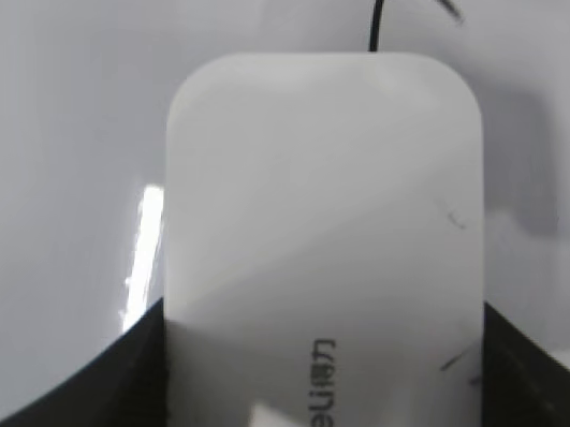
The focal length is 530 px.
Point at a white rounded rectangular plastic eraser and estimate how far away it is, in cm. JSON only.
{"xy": [325, 223], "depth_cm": 9.6}
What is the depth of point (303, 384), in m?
0.098
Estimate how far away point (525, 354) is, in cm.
9.0
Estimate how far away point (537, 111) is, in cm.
13.4
